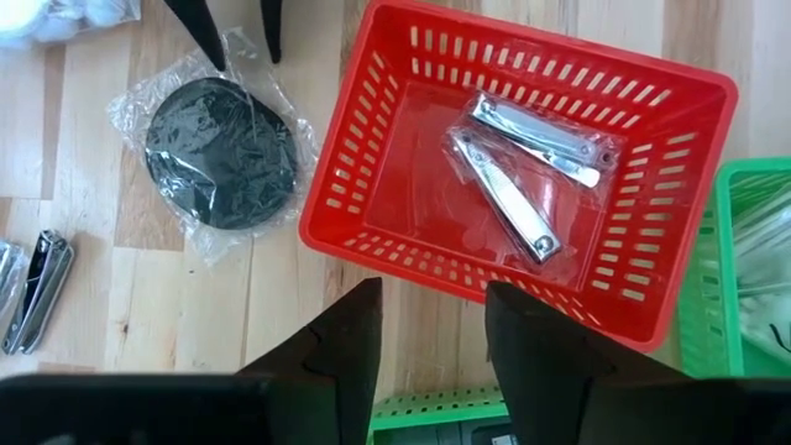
Query: Which answer, left or right, is the true side of the gripper where the plastic-wrapped black disc sits in the camera view?
Result: left
Query: If this photo were flipped horizontally, would the plastic-wrapped black disc appear on the left or right side of the gripper?
Result: right
Query: The green basket @ column 718, row 356 should sit in the middle of the final image. Adding canvas is not allowed, only trimming: which side, left or right?
Result: left
